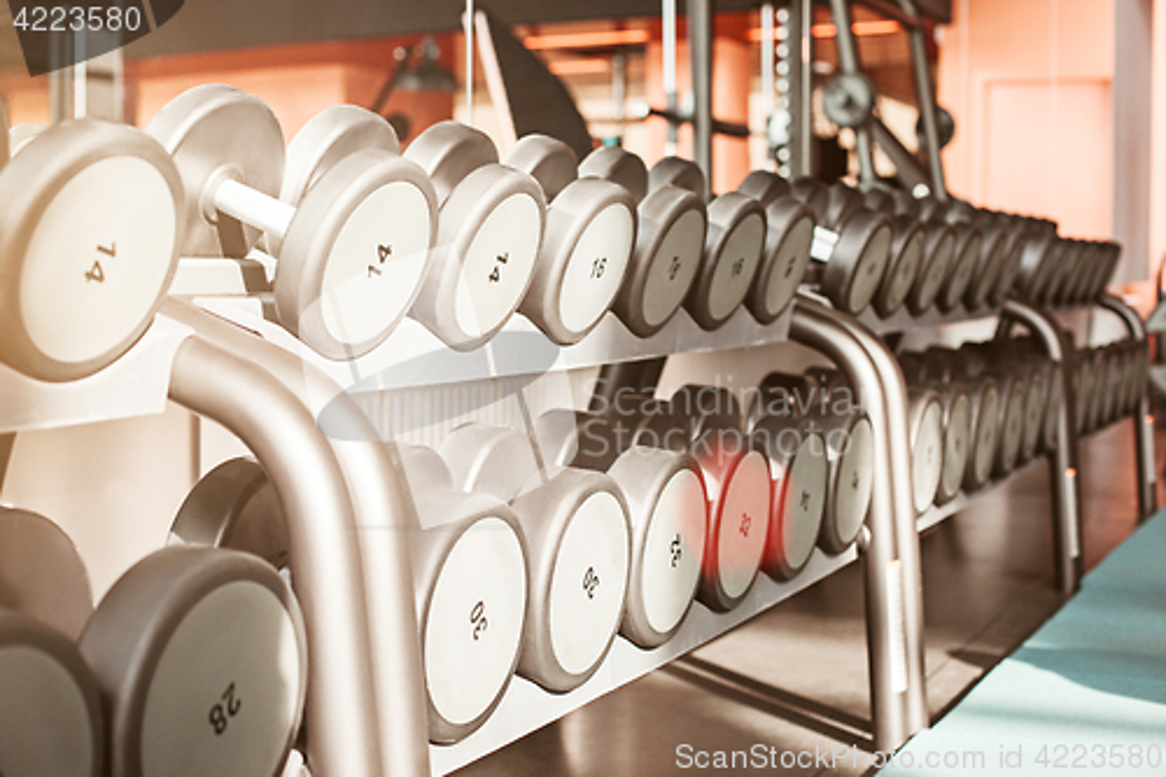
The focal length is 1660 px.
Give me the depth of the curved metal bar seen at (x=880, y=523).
About 2.7 m.

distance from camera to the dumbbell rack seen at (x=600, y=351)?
About 2.2 m.

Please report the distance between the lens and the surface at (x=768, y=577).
About 2.6 m.

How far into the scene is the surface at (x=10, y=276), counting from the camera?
About 1.6 m.

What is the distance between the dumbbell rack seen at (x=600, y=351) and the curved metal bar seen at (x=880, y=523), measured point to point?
About 0.7 m.

